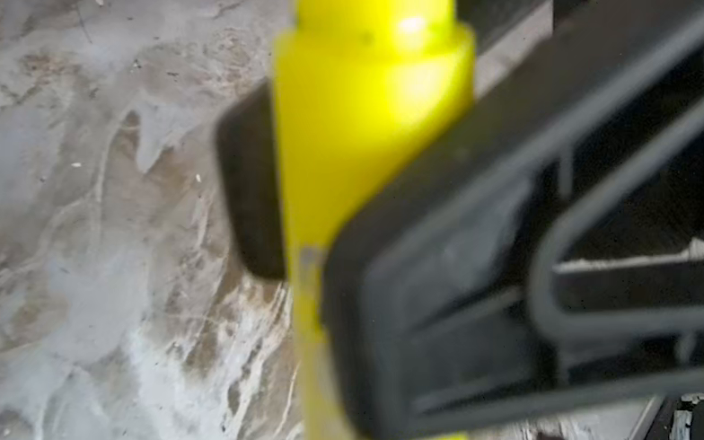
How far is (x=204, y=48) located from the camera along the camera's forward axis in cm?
25.1

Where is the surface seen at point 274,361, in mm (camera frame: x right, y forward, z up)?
(-26, 245, -48)

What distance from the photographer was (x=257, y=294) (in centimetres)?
24.6

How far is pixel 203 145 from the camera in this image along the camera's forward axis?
24.4cm

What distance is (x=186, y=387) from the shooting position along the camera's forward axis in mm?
226

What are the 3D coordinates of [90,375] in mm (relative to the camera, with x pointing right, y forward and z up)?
(-77, 210, -42)

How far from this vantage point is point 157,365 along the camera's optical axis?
0.727 ft

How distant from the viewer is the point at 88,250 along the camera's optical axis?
0.706ft

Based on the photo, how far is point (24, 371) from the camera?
0.20 m

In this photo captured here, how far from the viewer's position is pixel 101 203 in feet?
0.72

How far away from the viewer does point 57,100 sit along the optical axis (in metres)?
0.22
